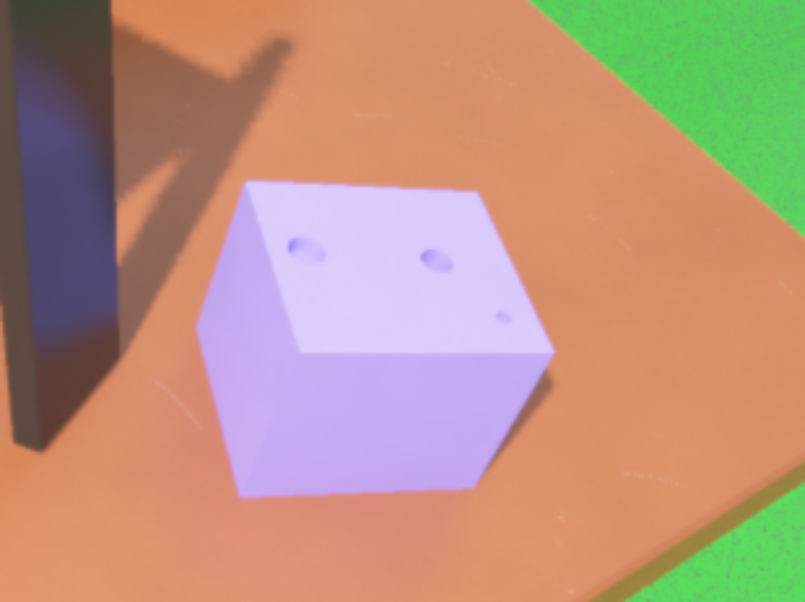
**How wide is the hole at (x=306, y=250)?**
10 millimeters

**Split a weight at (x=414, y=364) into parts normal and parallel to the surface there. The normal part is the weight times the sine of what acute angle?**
2°

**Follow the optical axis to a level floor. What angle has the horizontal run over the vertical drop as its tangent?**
49°

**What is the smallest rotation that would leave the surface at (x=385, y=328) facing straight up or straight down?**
0°

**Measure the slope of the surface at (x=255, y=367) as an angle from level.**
90°

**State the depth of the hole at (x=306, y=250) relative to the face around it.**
5 millimeters

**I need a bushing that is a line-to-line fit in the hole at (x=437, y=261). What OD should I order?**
9 millimeters

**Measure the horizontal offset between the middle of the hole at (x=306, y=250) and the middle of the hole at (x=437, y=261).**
37 millimeters

